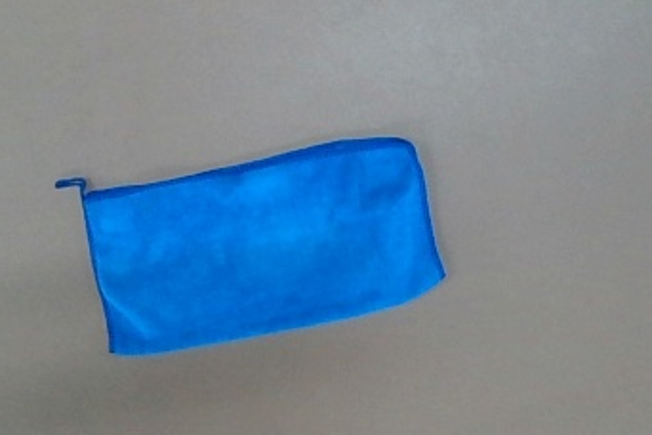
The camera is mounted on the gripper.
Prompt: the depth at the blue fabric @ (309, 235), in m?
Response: 0.631 m.

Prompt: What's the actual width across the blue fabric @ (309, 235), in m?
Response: 0.147 m.

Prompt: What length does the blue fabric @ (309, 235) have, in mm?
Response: 292 mm.

